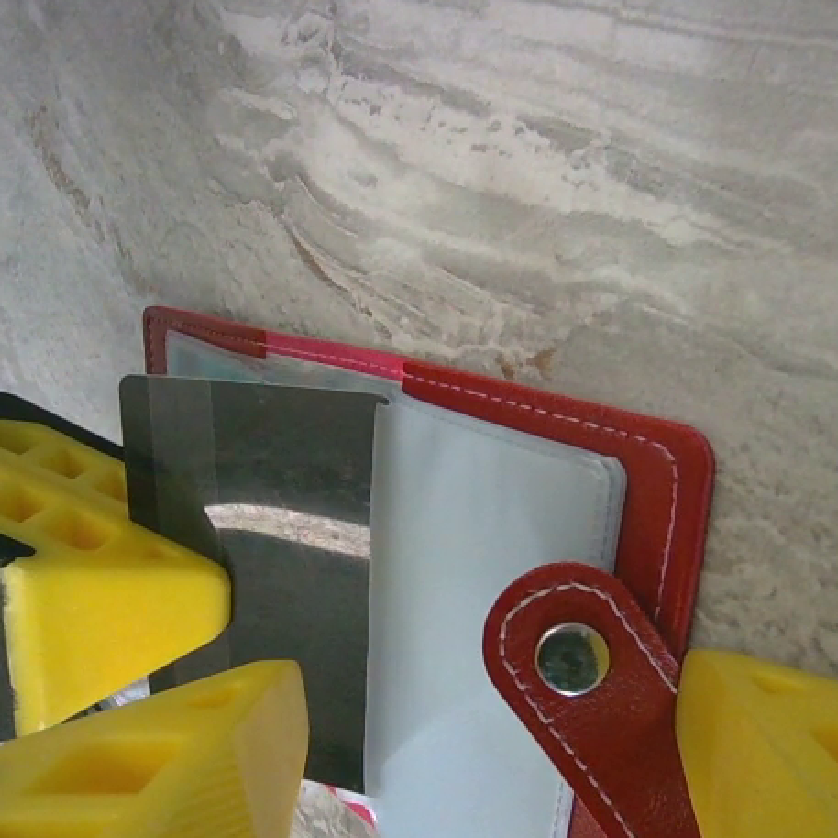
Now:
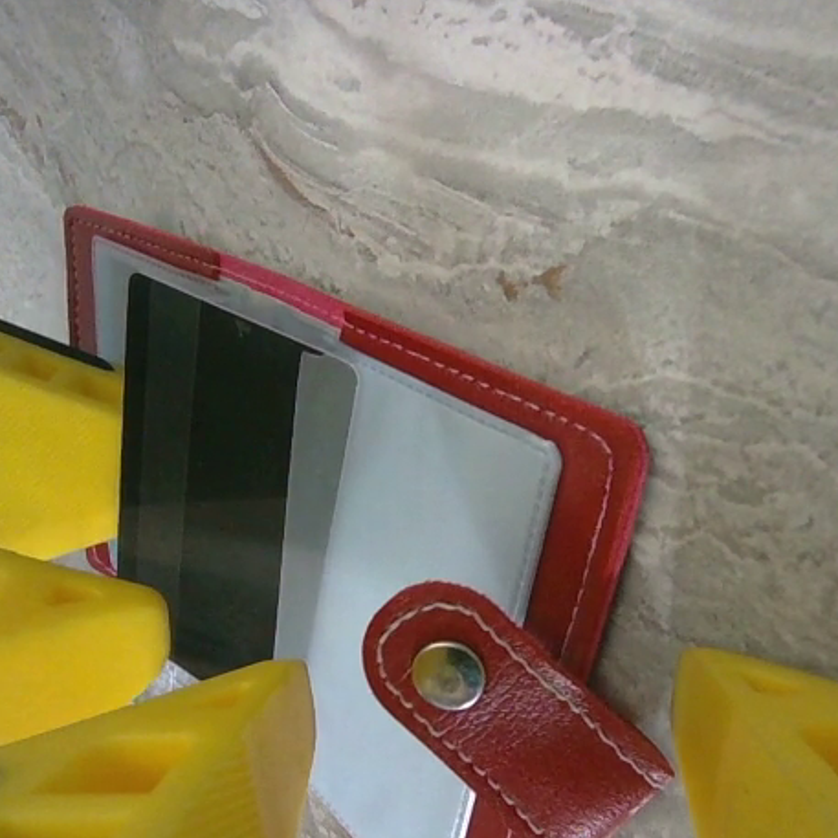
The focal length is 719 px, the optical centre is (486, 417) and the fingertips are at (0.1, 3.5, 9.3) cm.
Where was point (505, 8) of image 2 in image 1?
[499, 120]
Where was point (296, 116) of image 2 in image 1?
[321, 206]
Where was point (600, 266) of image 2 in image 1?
[585, 351]
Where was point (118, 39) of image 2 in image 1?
[170, 132]
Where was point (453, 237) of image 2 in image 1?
[458, 320]
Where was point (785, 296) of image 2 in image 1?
[745, 384]
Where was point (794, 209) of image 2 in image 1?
[750, 308]
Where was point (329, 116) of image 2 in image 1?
[350, 207]
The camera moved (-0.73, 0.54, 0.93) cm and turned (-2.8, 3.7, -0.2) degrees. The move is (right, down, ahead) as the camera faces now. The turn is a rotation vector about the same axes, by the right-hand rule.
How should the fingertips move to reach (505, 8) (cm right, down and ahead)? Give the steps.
Same point in image 1: (499, 120)
Lens distortion: small
Without the rotation = (499, 120) rotated by (2.8, -3.7, 0.2) degrees = (453, 78)
Shift in y = 78 − 8 = 70 px
Pixels from centre = 78 − 417 = -339 px
Depth = (focal length × move down − pixels from centre × move ahead) ÷ shift = (719 × 0.54 − (-339) × 0.93) ÷ 70 = (388.26 − (-315.27)) ÷ 70 = 703.53 ÷ 70 = 10.1 cm
Right of the camera = (x − centre x) × depth ÷ focal length = (505 − 486) × 10.1 ÷ 719 = 0.3 cm
Down from the camera = (y − centre y) × depth ÷ focal length = (8 − 417) × 10.1 ÷ 719 = -5.7 cm
Offset = (right, down, depth) − fingertips = (0.3, -5.7, 10.1) − (0.1, 3.5, 9.3) = (0.2, -9.2, 0.8) cm
Between the fingers? no
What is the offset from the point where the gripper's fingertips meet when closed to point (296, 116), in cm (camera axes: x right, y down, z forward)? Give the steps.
Same point in image 1: (321, 206)
Lens distortion: small
Without the rotation = (321, 206) rotated by (2.8, -3.7, 0.2) degrees = (269, 163)
Shift in y = 163 − 116 = 47 px
Pixels from centre = 163 − 417 = -254 px
Depth = (focal length × move down − pixels from centre × move ahead) ÷ shift = (719 × 0.54 − (-254) × 0.93) ÷ 47 = (388.26 − (-236.22)) ÷ 47 = 624.48 ÷ 47 = 13.3 cm
Right of the camera = (x − centre x) × depth ÷ focal length = (296 − 486) × 13.3 ÷ 719 = -3.5 cm
Down from the camera = (y − centre y) × depth ÷ focal length = (116 − 417) × 13.3 ÷ 719 = -5.6 cm
Offset = (right, down, depth) − fingertips = (-3.5, -5.6, 13.3) − (0.1, 3.5, 9.3) = (-3.6, -9.1, 4.0) cm
Between the fingers? no
